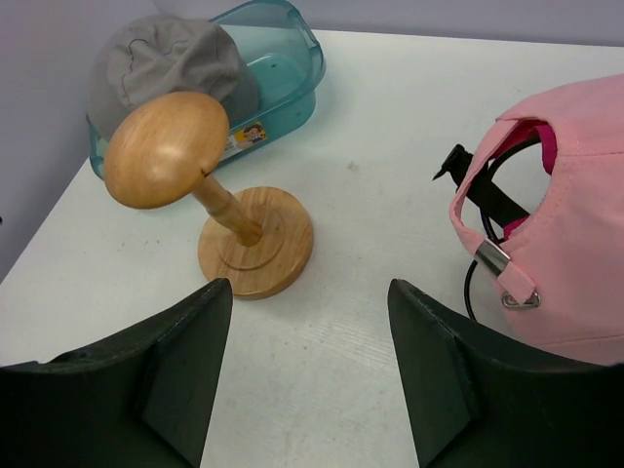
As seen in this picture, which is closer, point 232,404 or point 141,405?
point 141,405

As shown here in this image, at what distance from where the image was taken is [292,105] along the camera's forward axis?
522mm

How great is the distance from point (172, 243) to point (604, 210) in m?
0.503

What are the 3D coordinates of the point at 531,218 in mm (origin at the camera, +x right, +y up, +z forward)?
(126, 8, 216)

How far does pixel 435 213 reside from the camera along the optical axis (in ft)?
1.526

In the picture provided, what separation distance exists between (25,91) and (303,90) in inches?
18.31

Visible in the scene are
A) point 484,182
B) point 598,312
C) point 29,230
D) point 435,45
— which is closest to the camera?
point 598,312

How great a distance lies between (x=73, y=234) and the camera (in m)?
0.614

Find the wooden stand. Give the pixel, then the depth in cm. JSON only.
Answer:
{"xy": [167, 146], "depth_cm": 30.3}

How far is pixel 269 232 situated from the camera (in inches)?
19.07

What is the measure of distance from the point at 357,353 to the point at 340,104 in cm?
36.3

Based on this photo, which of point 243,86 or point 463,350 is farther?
point 243,86

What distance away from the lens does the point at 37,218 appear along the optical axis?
67.6 centimetres

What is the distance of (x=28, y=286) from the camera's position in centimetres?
59.2

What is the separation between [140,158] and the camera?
0.305 meters

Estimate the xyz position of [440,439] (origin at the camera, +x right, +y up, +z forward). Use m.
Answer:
(0.030, -0.048, 0.088)

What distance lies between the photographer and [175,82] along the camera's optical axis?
1.457 ft

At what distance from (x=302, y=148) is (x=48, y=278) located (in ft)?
1.445
